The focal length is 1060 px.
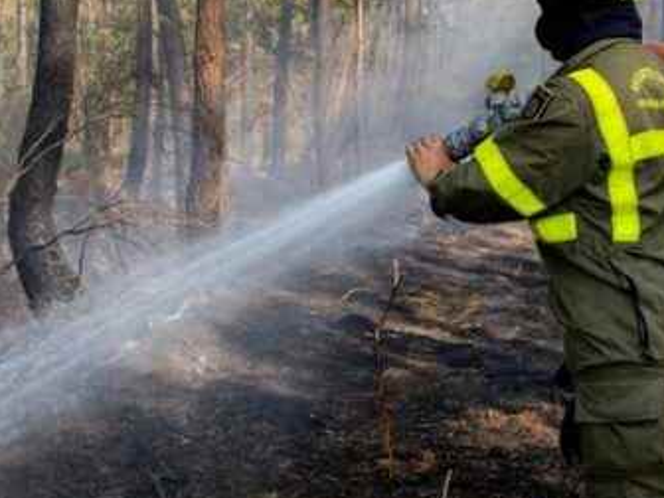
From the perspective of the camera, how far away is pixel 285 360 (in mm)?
7910

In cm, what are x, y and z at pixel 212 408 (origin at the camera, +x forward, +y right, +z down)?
(679, -74, 100)

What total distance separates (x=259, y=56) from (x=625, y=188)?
3210 centimetres

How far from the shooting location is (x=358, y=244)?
14.7 meters

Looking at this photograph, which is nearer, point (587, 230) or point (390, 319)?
point (587, 230)

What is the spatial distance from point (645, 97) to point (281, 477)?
325 cm

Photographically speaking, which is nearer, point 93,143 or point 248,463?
point 248,463

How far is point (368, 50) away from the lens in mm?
30761

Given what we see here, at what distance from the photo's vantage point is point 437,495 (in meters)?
5.14

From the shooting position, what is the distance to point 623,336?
291 cm

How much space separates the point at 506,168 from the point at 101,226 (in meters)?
4.42

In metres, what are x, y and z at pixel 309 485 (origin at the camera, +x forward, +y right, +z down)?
(5.37, -0.11, 1.18)

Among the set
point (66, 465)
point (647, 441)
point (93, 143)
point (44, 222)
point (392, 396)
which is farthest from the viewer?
point (93, 143)

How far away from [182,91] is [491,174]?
1452 cm

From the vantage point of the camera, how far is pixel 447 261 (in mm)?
13450

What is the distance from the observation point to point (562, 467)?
5453 mm

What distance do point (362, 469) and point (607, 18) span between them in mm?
3168

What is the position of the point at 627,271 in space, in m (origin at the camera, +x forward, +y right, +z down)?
(2.92, 0.83, 0.06)

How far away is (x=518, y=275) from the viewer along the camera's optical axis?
1237cm

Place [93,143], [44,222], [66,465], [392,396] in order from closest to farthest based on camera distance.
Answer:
[66,465] < [392,396] < [44,222] < [93,143]

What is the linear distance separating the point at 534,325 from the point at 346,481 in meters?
4.24

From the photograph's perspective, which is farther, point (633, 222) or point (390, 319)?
point (390, 319)

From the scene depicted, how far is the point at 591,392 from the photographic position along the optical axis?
295 cm
